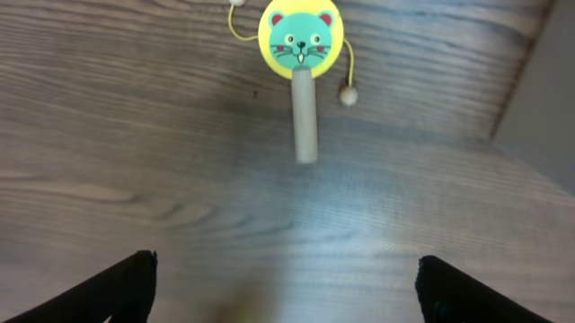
[INFO] forward gap from fingertips along the gripper's axis to the yellow disc at column 300, row 31: 114 mm
[INFO] the yellow disc at column 300, row 31 lateral position vs fingertips: right: 7 mm
[INFO] EE-frame vertical error the yellow disc at column 300, row 31: up: 66 mm
